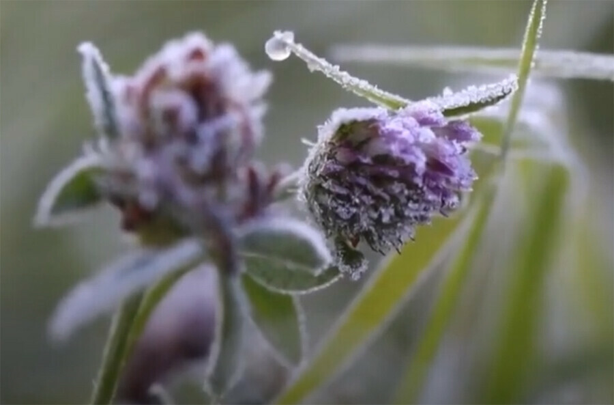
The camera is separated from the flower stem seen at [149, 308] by 24 cm.
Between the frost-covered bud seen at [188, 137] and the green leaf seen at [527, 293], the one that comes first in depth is the frost-covered bud.
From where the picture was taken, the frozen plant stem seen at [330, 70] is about 22 cm away.
